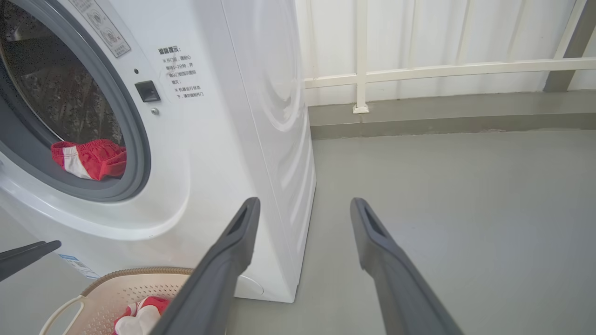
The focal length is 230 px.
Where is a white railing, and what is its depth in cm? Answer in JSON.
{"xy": [518, 65], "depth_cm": 82.9}
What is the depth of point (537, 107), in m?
0.846
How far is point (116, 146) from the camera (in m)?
0.431
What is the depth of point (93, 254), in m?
0.472
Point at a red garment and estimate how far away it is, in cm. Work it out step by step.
Location: (94, 159)
Opposite edges: (88, 142), (90, 179)
Span in pixels = √((90 - 88)² + (179 - 142)²) = 37 px
Physical span ≈ 6.7 cm
Distance = focal length × physical span / span in pixels = 230 × 6.7 / 37 = 41.6 cm
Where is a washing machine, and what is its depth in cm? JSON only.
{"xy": [166, 77], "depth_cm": 20.9}
